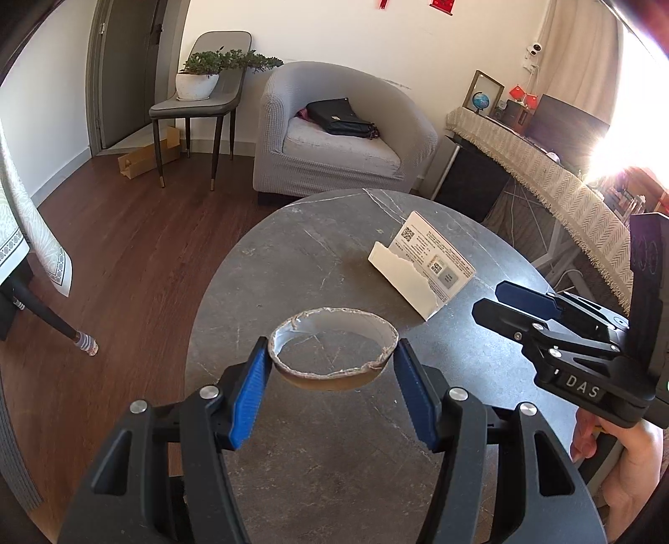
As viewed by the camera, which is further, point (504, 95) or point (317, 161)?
point (504, 95)

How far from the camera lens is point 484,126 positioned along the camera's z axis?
1.017 meters

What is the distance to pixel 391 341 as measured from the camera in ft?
0.392

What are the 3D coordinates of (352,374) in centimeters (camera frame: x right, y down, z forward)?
(0.9, 4.1, 10.4)

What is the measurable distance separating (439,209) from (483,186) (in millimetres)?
1367

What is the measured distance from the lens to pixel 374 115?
3.550ft

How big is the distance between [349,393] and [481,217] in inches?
70.39

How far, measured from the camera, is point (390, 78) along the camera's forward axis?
3.689ft

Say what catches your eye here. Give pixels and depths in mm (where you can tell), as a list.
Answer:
- package [422,268]
- round grey marble table [318,251]: 222 mm
- squashed cardboard tape core [335,379]: 103 mm
- draped sideboard [544,176]

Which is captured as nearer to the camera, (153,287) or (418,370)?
(418,370)

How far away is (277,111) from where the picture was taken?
738mm

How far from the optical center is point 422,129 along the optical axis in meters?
0.852

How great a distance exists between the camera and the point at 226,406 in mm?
69

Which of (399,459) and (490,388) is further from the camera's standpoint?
(490,388)

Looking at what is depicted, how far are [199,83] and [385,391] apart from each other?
52.21 inches

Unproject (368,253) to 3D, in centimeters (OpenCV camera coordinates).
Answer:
(3.4, -2.2, 23.8)

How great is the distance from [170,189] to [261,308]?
50.15 inches

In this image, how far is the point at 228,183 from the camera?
1196 millimetres
